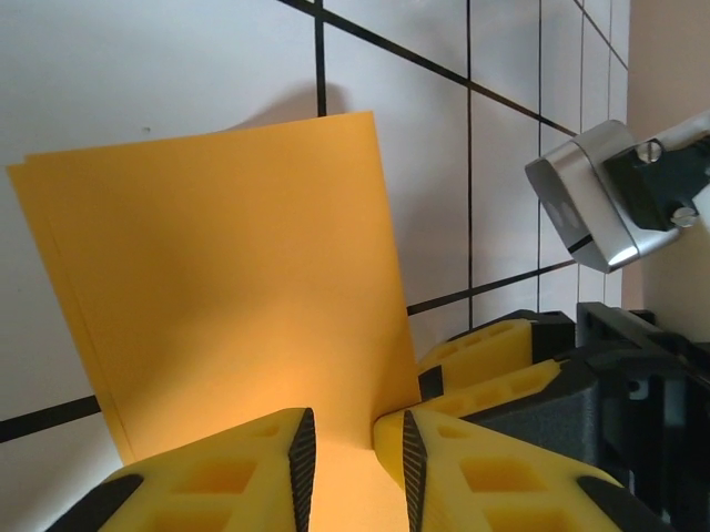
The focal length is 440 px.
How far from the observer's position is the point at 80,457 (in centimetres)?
8.9

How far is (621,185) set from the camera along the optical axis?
12.5cm

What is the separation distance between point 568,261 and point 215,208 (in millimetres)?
313

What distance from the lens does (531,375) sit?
0.427 ft

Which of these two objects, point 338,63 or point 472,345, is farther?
point 472,345

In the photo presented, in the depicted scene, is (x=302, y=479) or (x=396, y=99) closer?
(x=302, y=479)

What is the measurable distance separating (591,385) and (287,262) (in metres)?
0.088

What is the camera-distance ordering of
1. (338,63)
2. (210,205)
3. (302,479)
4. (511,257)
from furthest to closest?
(511,257)
(338,63)
(210,205)
(302,479)

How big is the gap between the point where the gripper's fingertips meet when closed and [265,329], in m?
0.042

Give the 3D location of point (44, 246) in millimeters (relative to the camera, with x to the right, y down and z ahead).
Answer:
(-58, -4, 82)

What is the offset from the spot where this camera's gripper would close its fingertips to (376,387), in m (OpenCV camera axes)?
(0.007, 0.007, 0.058)

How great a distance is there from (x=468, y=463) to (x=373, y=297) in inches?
3.17

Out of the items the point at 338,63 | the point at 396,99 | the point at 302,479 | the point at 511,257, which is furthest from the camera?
the point at 511,257

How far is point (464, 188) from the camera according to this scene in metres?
0.208

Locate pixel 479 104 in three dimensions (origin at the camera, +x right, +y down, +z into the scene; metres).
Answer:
(0.063, -0.081, 0.217)

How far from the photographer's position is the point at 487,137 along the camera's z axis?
0.224m

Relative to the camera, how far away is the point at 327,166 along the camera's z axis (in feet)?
0.433

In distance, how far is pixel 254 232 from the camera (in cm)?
11.7

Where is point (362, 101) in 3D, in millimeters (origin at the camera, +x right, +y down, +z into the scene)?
(3, -57, 150)

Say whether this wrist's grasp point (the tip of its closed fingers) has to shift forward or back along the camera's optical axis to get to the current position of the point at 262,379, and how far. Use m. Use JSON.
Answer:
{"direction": "forward", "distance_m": 0.028}

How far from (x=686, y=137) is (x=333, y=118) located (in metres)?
0.096

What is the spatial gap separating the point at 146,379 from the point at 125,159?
0.049m

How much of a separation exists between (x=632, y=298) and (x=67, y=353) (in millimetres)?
602

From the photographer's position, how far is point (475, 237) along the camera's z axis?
219mm

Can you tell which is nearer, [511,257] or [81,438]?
[81,438]

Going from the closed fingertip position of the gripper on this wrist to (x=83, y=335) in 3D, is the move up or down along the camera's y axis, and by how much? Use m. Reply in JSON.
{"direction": "up", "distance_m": 0.021}

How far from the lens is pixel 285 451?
7.2 centimetres
